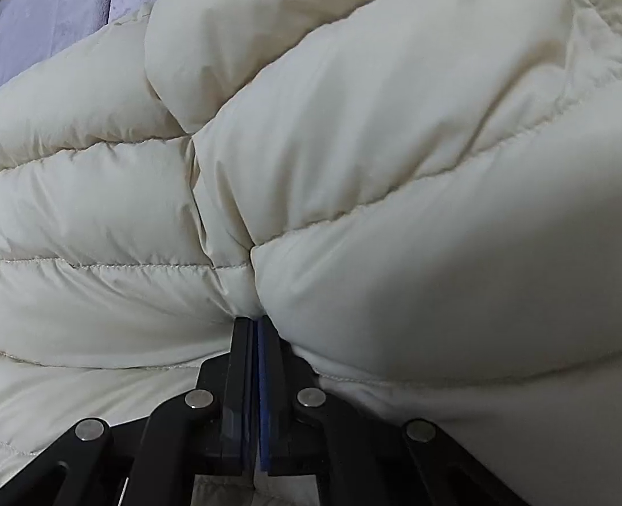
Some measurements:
### What is the depth value of the jacket at (x=380, y=137) (m)? No need to be exact.
0.07 m.

### whats closer to the camera point (x=342, y=406) or point (x=100, y=339)
Point (x=342, y=406).

### Of point (x=191, y=358) and point (x=158, y=443), which lies nearer to the camera?
Point (x=158, y=443).

### What is the depth value of point (x=511, y=408) (m)? No need to be exact.
0.07 m.

### please estimate depth for point (x=185, y=161)
(Unit: m) No need to be exact.
0.10 m.

